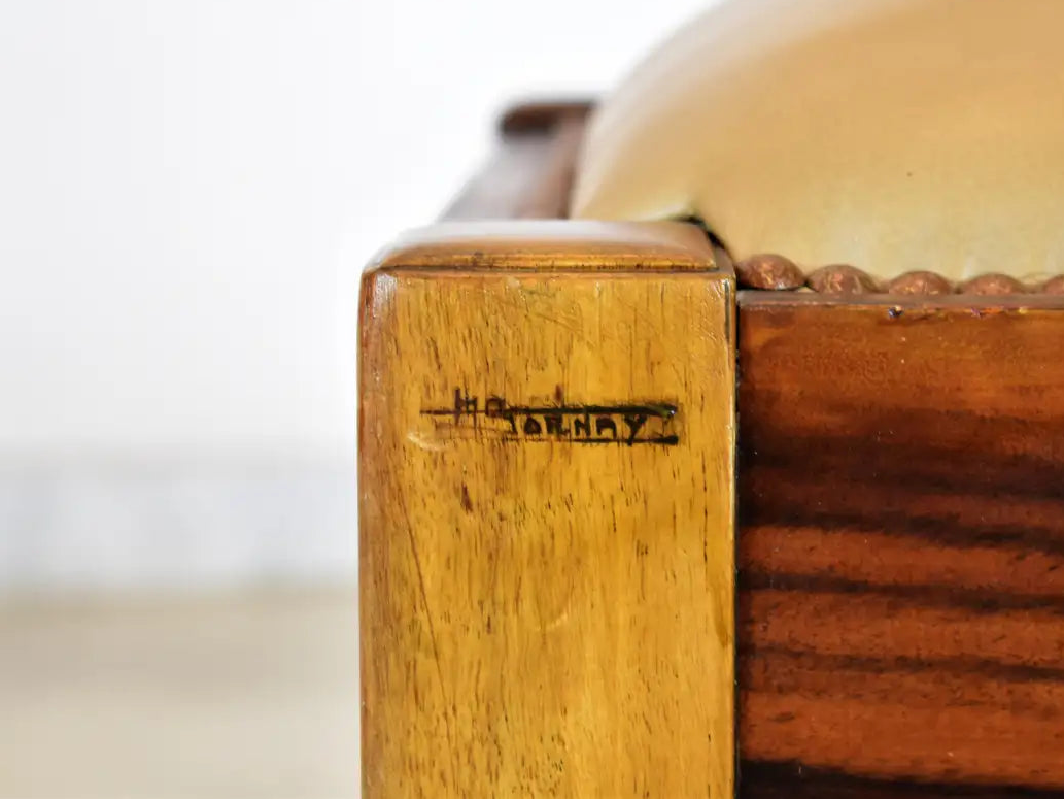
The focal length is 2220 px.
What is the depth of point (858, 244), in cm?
31.9
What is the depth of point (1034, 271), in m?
0.315
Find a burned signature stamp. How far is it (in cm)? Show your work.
Pixel: (556, 420)
Endpoints: (421, 410), (675, 425)
Apparent size = √((675 − 421)² + (425 − 410)²) = 254 px
Physical size ≈ 3.5 cm
Distance from the camera = focal length × physical size ÷ apparent size = 2220 × 3.5 ÷ 254 = 30.6 cm
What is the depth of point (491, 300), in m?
0.305
